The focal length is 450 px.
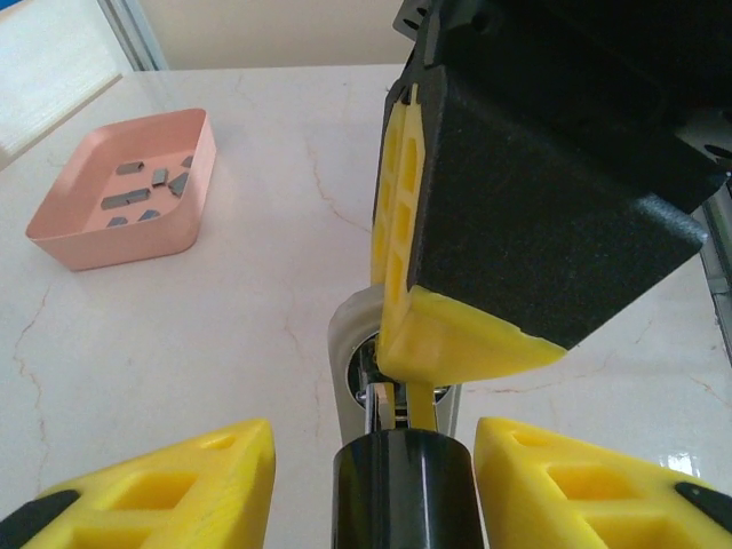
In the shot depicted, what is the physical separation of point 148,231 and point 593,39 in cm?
35.0

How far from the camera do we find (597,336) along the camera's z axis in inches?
10.68

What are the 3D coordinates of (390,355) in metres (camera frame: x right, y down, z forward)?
(0.005, 0.017, 0.094)

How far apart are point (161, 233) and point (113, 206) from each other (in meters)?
0.12

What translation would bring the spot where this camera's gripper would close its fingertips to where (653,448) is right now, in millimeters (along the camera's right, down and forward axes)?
(143, 53, 131)

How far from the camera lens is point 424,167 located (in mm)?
76

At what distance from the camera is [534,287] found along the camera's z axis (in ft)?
0.27

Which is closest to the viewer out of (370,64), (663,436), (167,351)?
(663,436)

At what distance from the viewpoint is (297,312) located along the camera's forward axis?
0.32 meters

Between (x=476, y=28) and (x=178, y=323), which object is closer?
(x=476, y=28)

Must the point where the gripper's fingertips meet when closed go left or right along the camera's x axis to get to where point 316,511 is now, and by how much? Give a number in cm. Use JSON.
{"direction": "left", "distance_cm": 2.7}

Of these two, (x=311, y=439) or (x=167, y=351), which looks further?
(x=167, y=351)

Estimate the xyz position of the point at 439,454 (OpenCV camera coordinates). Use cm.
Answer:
(1.3, 3.3, 8.2)

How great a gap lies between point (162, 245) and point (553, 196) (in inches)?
13.91

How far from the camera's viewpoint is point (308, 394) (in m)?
0.27

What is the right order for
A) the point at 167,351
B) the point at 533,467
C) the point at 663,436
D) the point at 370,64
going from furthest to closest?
the point at 370,64
the point at 167,351
the point at 663,436
the point at 533,467

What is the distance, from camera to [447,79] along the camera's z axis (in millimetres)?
69

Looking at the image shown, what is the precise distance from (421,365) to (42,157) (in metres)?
0.62

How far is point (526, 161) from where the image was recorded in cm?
7.2

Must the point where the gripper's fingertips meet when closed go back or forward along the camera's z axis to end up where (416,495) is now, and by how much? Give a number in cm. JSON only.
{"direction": "back", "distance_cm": 1.8}

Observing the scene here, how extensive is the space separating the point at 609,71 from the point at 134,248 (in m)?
0.37

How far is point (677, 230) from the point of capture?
0.08 meters

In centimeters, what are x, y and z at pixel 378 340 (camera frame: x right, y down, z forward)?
(0.3, 1.6, 10.7)

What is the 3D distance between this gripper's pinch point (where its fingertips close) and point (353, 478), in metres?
0.01

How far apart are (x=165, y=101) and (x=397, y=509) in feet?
2.12

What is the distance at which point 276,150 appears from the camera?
0.47 metres

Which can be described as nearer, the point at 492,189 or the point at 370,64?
the point at 492,189
